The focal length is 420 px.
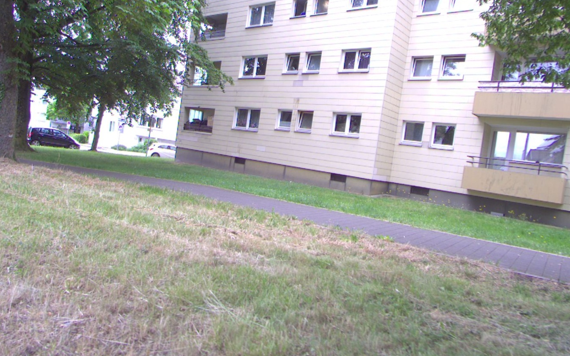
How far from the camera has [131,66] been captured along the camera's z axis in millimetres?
19124

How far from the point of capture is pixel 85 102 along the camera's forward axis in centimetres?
2275

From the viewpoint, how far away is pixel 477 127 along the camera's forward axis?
629 inches

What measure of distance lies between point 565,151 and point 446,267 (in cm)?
1169

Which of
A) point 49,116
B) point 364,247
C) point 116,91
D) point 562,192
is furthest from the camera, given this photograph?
point 49,116

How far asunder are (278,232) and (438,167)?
11.6 m

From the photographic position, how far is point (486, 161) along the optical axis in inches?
650

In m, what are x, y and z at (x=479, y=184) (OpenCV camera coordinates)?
(6.92, 0.21, 15.18)

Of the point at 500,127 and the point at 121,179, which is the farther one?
the point at 500,127

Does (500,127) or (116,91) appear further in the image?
(116,91)

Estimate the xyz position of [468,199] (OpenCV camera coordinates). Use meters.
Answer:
(6.93, 0.78, 16.14)

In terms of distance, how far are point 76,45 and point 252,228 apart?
18.6m

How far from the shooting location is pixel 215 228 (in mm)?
6557

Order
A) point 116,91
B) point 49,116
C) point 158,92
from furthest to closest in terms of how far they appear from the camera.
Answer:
point 49,116 > point 116,91 > point 158,92

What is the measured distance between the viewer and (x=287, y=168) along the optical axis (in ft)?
65.2

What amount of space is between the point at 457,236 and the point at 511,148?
866cm

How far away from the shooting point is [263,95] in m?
21.0

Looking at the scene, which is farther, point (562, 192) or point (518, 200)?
point (518, 200)

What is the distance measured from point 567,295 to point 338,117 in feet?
46.8

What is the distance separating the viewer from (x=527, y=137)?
15921 millimetres

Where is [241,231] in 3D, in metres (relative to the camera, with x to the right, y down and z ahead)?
(-0.69, 0.82, 6.67)

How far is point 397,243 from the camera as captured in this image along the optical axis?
24.5ft

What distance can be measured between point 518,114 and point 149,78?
1470cm
